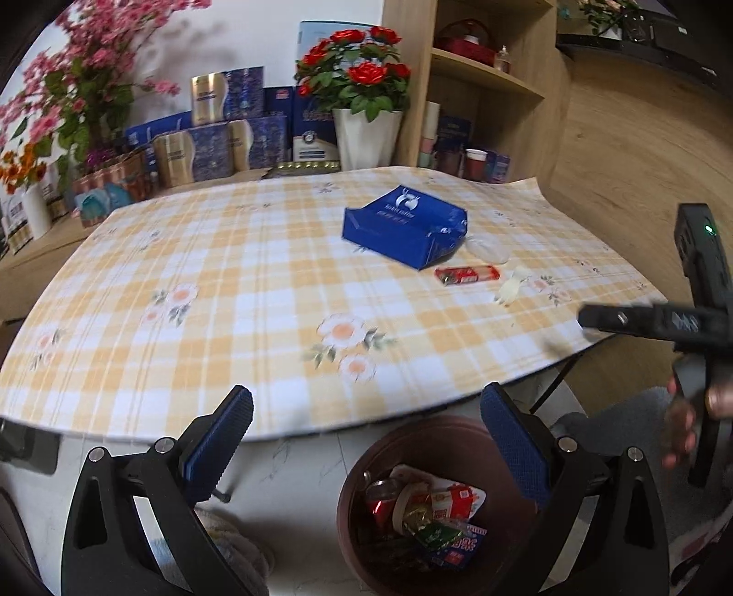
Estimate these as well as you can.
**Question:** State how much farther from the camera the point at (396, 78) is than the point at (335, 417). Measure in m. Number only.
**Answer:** 0.353

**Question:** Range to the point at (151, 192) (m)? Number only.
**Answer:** 0.619

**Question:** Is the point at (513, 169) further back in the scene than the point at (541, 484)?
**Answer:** Yes.

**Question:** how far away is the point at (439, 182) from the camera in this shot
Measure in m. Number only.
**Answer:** 0.645

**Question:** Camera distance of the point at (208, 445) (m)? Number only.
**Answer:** 0.068

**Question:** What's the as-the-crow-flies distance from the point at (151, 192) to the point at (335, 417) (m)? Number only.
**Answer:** 0.868

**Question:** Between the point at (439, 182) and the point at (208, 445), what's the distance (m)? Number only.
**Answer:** 0.715

